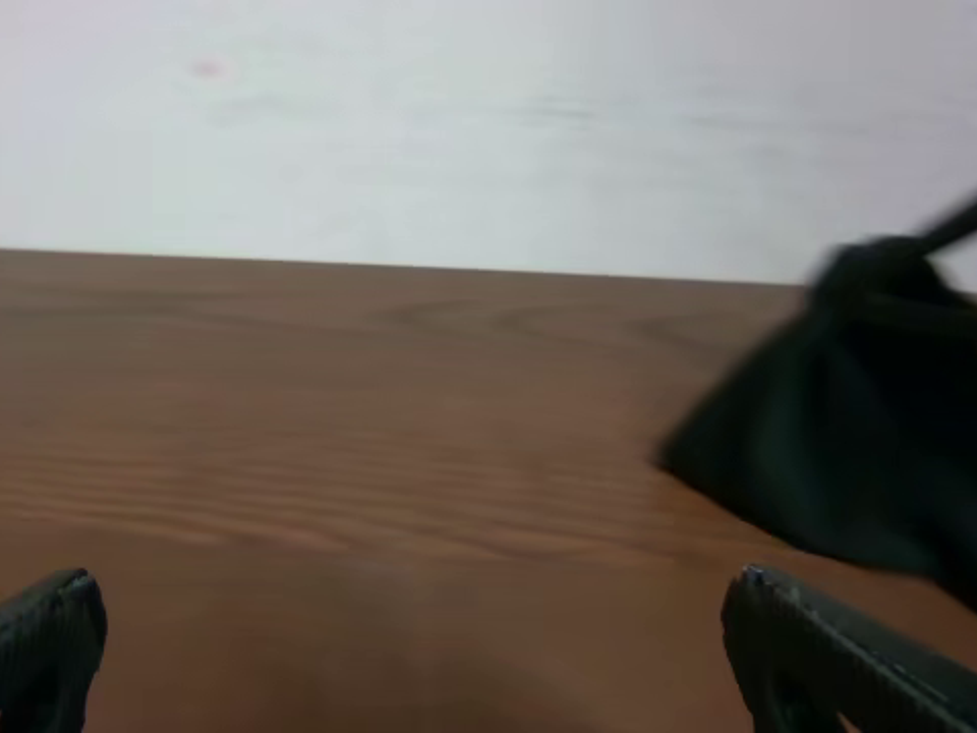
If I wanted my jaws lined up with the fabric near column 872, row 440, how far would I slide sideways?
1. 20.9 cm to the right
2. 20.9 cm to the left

1

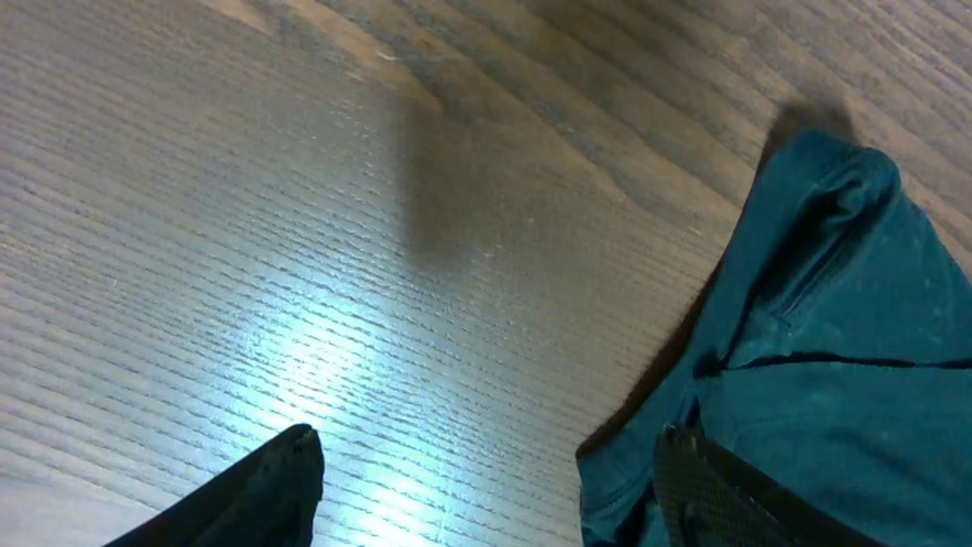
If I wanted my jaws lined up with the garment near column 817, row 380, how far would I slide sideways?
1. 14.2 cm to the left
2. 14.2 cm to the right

2

